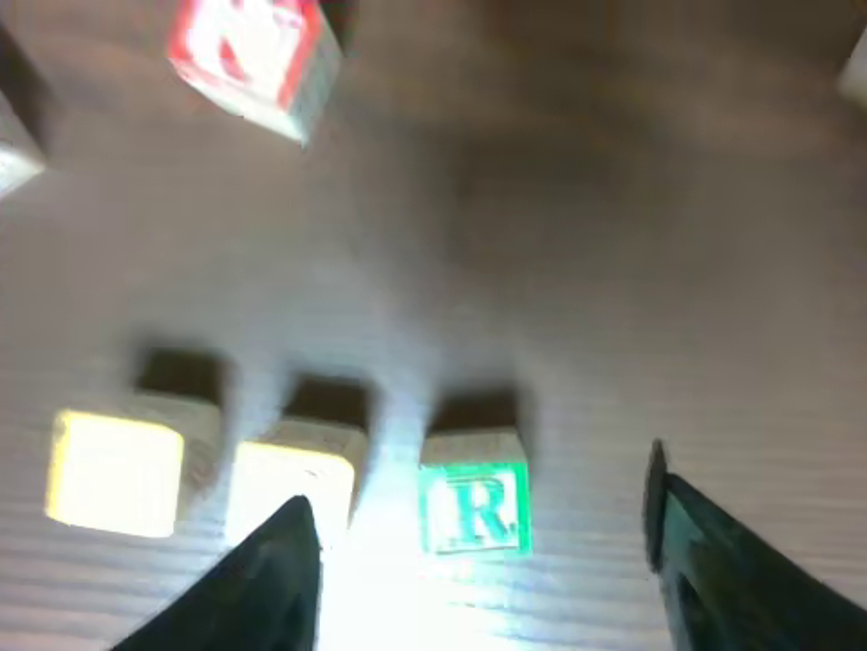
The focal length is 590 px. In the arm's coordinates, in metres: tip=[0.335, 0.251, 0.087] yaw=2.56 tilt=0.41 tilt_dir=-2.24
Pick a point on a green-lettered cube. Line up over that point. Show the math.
Green-lettered cube: pixel (472, 463)
Going straight down, the gripper lands at: (459, 434)
Offset right in the picture ≈ 0.003 m
Offset up in the picture ≈ -0.005 m
Picture right, in the arm's axes = (cos(yaw), sin(yaw)) = (cos(2.56), sin(2.56)) = (-0.836, 0.549)
Picture up, in the arm's axes = (-sin(yaw), cos(yaw)) = (-0.549, -0.836)
Move = offset right * picture right + offset up * picture up = 0.003 * (-0.836, 0.549) + (-0.005) * (-0.549, -0.836) = (0.000, 0.006) m
New position = tip + move = (0.335, 0.251) + (0.000, 0.006) = (0.335, 0.257) m
Distance to move = sqrt(0.000^2 + 0.006^2) = 0.006 m
Lined up already (within 0.02 m)? 0.006 < 0.02, so yes
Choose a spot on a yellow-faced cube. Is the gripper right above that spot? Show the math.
Yellow-faced cube: pixel (116, 467)
Going straight down, the gripper lands at: (459, 434)
Offset right in the picture ≈ -0.091 m
Offset up in the picture ≈ -0.005 m
Picture right, in the arm's axes = (cos(yaw), sin(yaw)) = (cos(2.56), sin(2.56)) = (-0.836, 0.549)
Picture up, in the arm's axes = (-sin(yaw), cos(yaw)) = (-0.549, -0.836)
Move = offset right * picture right + offset up * picture up = -0.091 * (-0.836, 0.549) + (-0.005) * (-0.549, -0.836) = (0.079, -0.046) m
New position = tip + move = (0.335, 0.251) + (0.079, -0.046) = (0.414, 0.205) m
Distance to move = sqrt(0.079^2 + (-0.046)^2) = 0.091 m
Lined up (within 0.02 m)? 0.091 >= 0.02, so no
